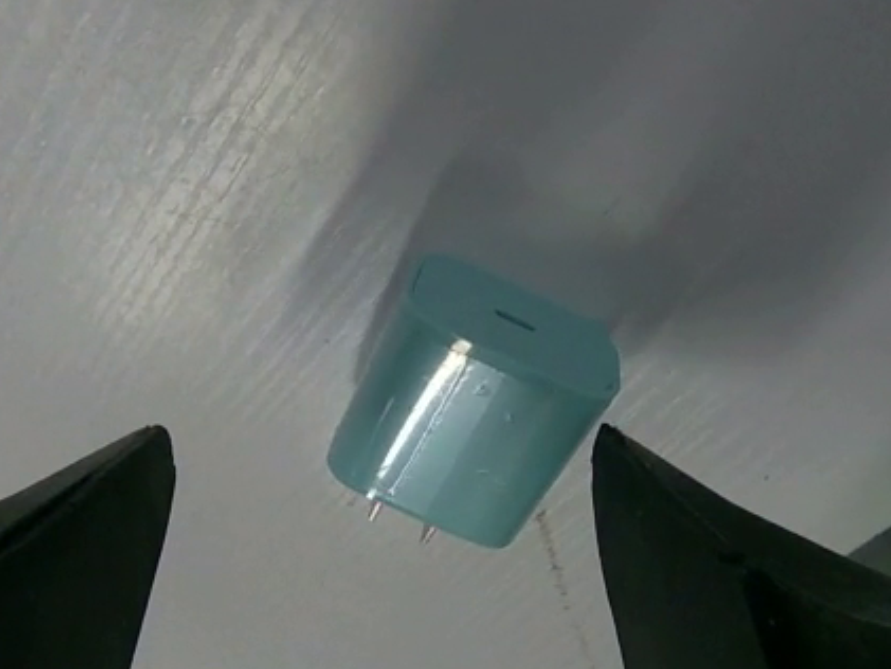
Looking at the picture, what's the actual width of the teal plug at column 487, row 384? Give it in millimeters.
~39mm.
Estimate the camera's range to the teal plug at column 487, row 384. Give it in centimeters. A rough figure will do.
~14cm.
